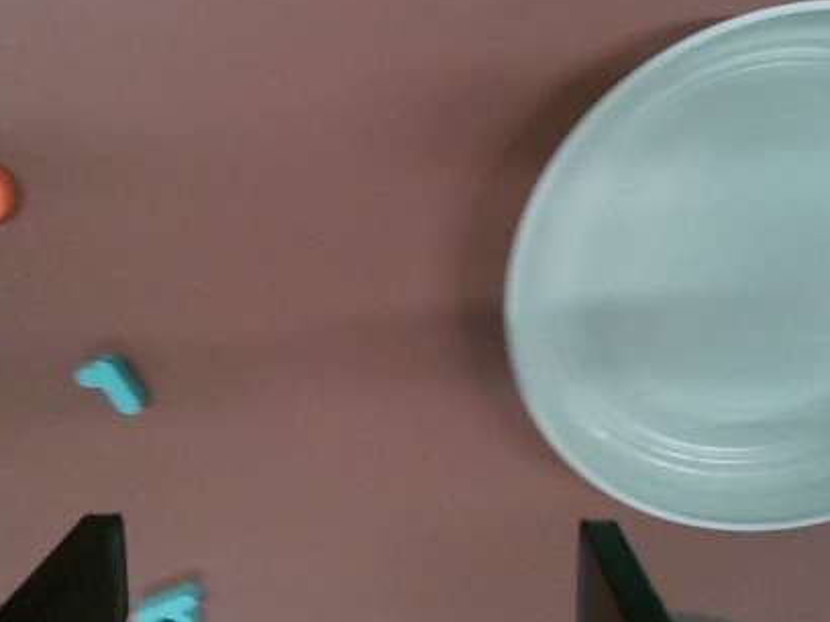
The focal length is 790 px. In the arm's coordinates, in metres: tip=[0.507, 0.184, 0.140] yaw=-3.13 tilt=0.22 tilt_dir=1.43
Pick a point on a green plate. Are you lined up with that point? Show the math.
Green plate: pixel (794, 260)
Where the gripper would land: (390, 283)
Error right in the image ≈ 0.149 m
Error up in the image ≈ 0.010 m
Image right, in the arm's axes = (cos(yaw), sin(yaw)) = (cos(-3.13), sin(-3.13)) = (-1.000, -0.012)
Image up, in the arm's axes = (-sin(yaw), cos(yaw)) = (0.012, -1.000)
Move = error right × image right + error up × image up = 0.149 × (-1.000, -0.012) + 0.010 × (0.012, -1.000) = (-0.149, -0.012) m
Goal = tip + move = (0.507, 0.184) + (-0.149, -0.012) = (0.358, 0.172) m
Distance to move = √((-0.149)² + (-0.012)²) = 0.149 m
Lined up (within 0.02 m)? 0.149 ≥ 0.02, so no
